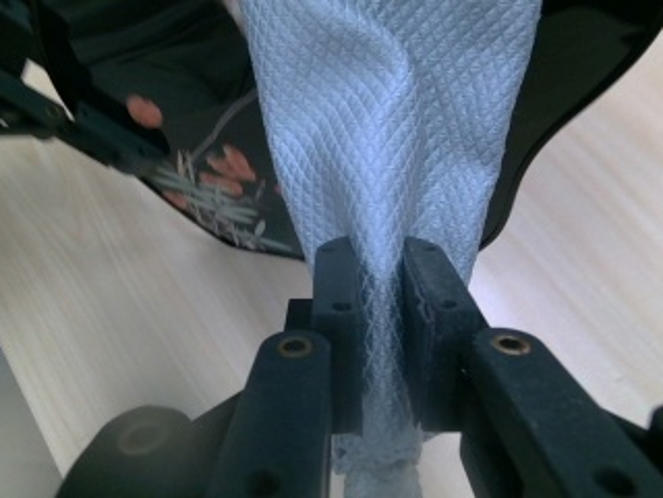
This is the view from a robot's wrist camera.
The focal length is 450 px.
Q: Estimate the camera's range to the surface at column 587, row 357. I need it in inches. Round it. Leave out the unit.
A: 10
Q: how far behind the surface at column 359, row 478, depth-wise, is the surface at column 647, row 364? I need it in inches. Round it. Leave out the unit.
A: 6
Q: Is the surface at column 291, row 167 less than 7 inches away from where the picture was taken?
A: Yes
Q: What depth would a depth sensor at the camera report for the surface at column 425, row 152? I need it in inches. Round it. Leave out the unit.
A: 4
Q: Measure how far the surface at column 359, row 478 and the surface at column 452, row 57 are from each other. I need it in inches. Round it. Leave out the unit.
A: 4
Q: I want to know how far the surface at column 564, row 36 is from the surface at column 647, row 364. I need it in inches. Round it. Leave out the unit.
A: 9
